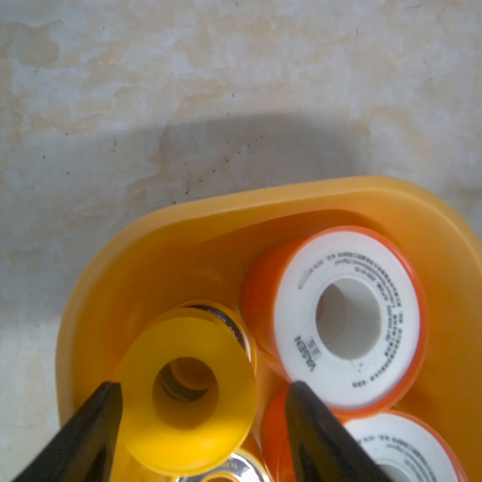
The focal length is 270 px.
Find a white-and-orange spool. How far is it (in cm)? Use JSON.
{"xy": [363, 333], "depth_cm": 11.8}
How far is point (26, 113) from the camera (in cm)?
16.1
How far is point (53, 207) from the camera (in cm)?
15.7
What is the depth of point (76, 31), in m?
0.168
